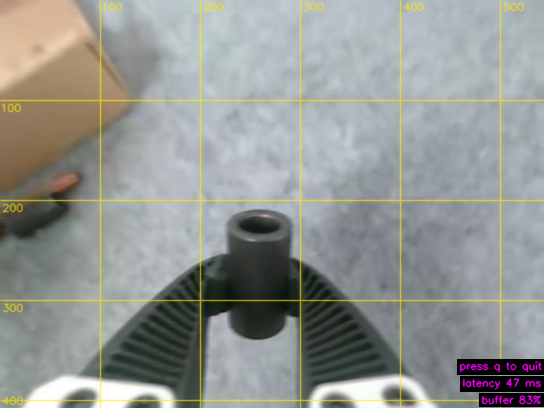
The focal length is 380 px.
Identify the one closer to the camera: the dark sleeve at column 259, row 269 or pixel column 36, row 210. The dark sleeve at column 259, row 269 is closer to the camera.
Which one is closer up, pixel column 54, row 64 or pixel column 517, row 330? Closer: pixel column 517, row 330
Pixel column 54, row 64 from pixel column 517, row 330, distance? They're about 29.9 centimeters apart.
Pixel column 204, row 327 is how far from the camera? It's about 10.3 centimeters away.
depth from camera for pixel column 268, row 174 25.2 centimeters from the camera.
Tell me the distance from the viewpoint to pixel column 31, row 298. Looks like 24.5 centimeters.
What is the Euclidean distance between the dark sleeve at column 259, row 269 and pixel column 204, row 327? My estimate is 2.2 centimeters.
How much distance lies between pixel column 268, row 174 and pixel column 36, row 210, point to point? About 15.3 centimeters, straight-line.
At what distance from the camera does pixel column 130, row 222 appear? Roughly 25.5 centimeters.
